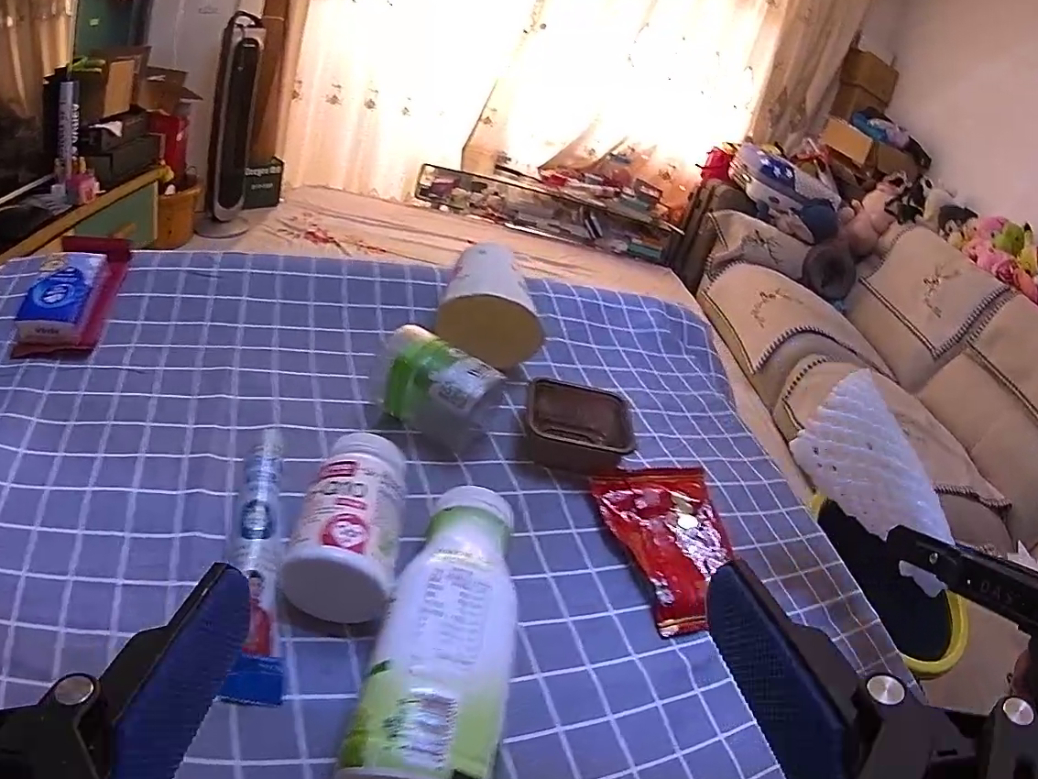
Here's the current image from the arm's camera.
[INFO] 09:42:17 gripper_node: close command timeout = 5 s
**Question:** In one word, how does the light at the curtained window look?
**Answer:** Bright

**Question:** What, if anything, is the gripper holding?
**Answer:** The gripper is not holding anything.

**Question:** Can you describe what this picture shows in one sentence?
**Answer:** A gripper is poised over a blue checked cloth scattered with bottles, a paper cup, a brown tray and packets, in a living room with a beige sofa and bright curtains.

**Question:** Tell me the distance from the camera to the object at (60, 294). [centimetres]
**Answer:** Approximately 31.2 centimetres.

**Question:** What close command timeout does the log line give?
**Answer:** 5 s

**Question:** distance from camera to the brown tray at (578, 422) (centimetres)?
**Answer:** Somewhere near 35.6 centimetres.

